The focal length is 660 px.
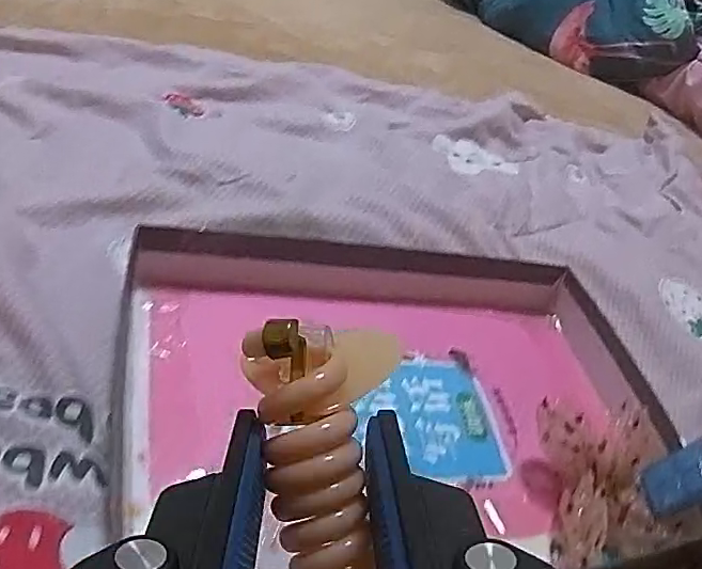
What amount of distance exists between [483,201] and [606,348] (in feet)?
0.636

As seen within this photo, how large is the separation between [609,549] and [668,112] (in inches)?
42.44

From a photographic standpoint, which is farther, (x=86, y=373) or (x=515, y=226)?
(x=515, y=226)

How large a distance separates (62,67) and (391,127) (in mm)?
330

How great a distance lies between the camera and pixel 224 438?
312mm

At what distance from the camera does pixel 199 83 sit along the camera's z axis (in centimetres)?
60.3

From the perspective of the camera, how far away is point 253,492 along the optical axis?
0.100m

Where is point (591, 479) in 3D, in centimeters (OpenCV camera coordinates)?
(12.7, 10.3, 32.0)

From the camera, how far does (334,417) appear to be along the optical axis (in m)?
0.110

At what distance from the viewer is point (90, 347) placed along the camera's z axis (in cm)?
32.0

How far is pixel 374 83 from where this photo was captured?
70.2 centimetres

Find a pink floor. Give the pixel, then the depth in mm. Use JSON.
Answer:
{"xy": [243, 311], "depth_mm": 387}

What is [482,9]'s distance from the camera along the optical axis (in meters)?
1.341

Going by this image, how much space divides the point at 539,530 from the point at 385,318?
165mm

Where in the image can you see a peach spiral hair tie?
(322, 534)

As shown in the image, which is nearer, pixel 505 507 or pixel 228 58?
pixel 505 507

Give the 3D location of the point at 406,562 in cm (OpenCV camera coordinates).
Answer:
(0.8, 3.6, 8.0)

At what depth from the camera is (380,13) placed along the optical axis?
111.2 cm

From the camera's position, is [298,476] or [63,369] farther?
[63,369]
